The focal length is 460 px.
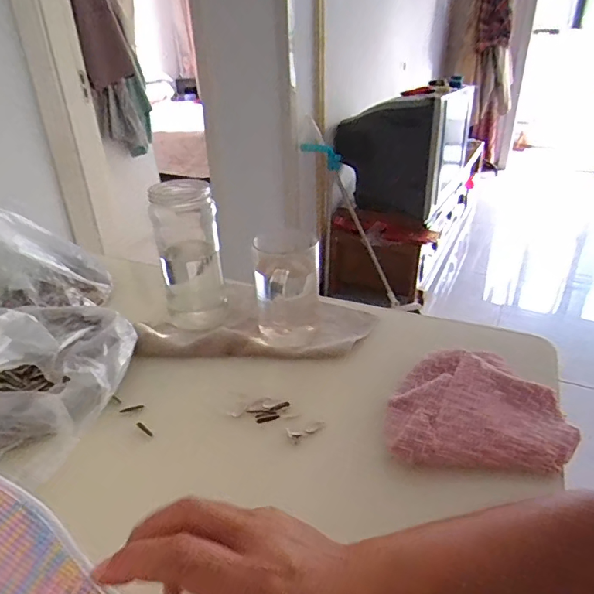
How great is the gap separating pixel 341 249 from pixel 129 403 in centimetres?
162.6

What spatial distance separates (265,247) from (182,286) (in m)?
1.71

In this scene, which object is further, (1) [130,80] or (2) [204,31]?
(1) [130,80]

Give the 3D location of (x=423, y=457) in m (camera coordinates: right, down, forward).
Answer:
(0.108, 0.137, 0.393)

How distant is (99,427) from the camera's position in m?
0.45

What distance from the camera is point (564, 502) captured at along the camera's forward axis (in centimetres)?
30.8

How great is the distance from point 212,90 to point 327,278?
0.90 meters

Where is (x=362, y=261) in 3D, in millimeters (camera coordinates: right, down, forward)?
(291, -157, 2042)

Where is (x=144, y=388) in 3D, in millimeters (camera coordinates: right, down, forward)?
(-168, 101, 505)

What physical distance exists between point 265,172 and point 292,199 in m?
0.16

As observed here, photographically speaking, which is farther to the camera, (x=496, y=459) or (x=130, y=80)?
(x=130, y=80)

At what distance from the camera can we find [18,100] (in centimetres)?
77.0

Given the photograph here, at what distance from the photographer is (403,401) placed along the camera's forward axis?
17.62 inches

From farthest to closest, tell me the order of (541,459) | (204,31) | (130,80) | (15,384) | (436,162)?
(130,80) > (436,162) > (204,31) > (15,384) > (541,459)

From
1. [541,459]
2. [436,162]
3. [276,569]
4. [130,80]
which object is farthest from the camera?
[130,80]

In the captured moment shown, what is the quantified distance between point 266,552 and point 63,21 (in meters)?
2.45

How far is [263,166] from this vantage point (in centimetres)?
198.8

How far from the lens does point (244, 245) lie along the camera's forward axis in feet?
7.68

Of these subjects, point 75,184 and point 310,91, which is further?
point 75,184

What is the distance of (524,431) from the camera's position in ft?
1.32

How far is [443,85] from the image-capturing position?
6.421ft

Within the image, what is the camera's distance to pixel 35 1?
1925 mm

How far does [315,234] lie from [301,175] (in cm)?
29.4
